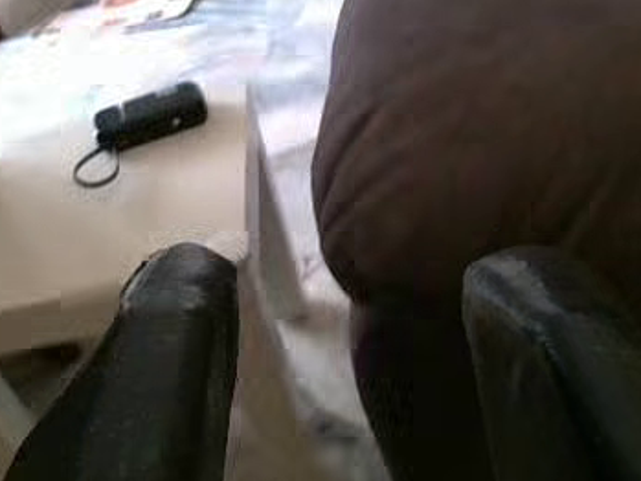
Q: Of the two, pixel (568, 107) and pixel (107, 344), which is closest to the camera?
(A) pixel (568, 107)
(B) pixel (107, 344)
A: (B) pixel (107, 344)
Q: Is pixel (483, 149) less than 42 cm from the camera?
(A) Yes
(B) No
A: (A) Yes
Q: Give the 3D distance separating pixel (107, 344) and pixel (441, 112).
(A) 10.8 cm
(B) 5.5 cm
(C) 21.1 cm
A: (C) 21.1 cm
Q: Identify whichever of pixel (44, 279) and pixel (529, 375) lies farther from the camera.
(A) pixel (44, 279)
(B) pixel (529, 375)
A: (A) pixel (44, 279)
